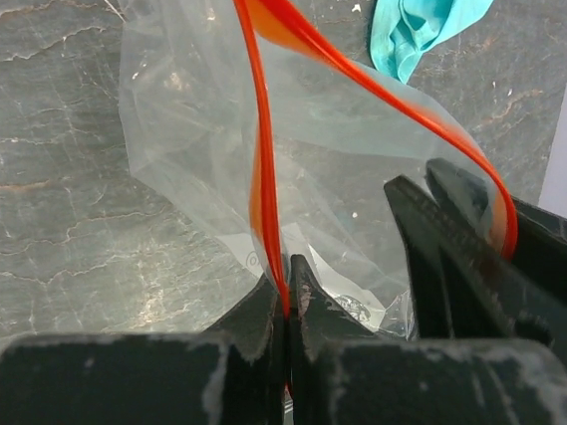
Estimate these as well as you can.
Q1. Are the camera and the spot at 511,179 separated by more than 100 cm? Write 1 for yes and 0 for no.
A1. 0

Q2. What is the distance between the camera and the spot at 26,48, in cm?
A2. 23.0 cm.

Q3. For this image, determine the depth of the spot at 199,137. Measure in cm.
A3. 30.2 cm.

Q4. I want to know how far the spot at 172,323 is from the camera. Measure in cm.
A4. 32.7 cm.

